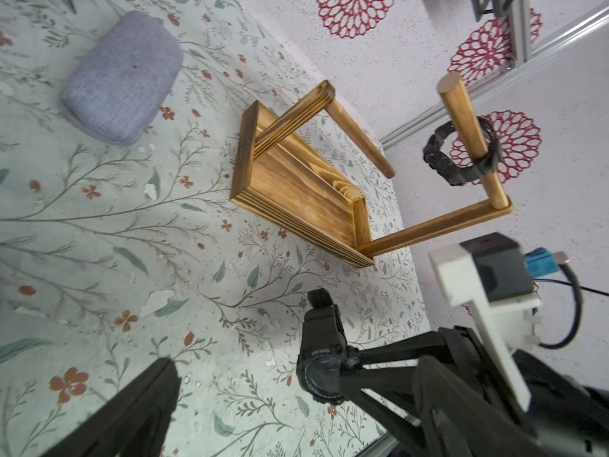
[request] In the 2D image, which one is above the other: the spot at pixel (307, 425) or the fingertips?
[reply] the fingertips
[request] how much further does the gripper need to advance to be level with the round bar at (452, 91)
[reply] 17.9 cm
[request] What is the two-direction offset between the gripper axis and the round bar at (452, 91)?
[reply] right: 12.8 cm, up: 8.6 cm
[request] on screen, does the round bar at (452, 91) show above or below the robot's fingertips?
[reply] above
